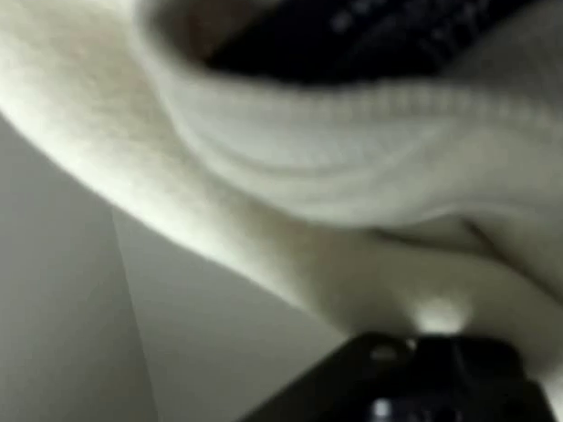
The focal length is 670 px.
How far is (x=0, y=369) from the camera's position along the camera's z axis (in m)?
1.123

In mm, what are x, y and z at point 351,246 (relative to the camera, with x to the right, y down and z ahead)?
(13, 7, 122)

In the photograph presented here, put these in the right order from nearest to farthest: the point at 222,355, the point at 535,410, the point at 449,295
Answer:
the point at 535,410, the point at 449,295, the point at 222,355

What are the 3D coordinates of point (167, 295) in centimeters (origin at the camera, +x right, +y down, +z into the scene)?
(-19.4, 14.9, 121.7)

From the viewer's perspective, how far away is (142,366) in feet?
4.261

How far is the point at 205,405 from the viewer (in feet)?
3.931

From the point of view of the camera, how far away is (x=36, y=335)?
1.164m

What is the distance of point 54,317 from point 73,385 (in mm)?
121

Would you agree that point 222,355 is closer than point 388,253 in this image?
No

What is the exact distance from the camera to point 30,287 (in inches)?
45.81

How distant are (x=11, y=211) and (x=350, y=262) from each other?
111.8cm

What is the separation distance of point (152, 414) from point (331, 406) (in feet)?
4.190

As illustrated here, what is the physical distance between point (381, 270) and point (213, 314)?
1.042m

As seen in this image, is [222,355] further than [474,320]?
Yes

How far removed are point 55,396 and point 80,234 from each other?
0.892 ft

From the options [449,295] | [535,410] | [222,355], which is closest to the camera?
[535,410]

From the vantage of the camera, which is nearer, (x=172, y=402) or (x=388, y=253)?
(x=388, y=253)

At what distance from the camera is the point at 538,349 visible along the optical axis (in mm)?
117

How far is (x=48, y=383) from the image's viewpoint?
117.3 cm

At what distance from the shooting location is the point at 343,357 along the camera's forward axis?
11.8 cm

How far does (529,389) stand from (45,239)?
1168 millimetres

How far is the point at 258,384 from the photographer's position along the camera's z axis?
3.599 feet

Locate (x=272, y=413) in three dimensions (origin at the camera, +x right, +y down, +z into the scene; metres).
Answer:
(-0.001, 0.031, 0.104)
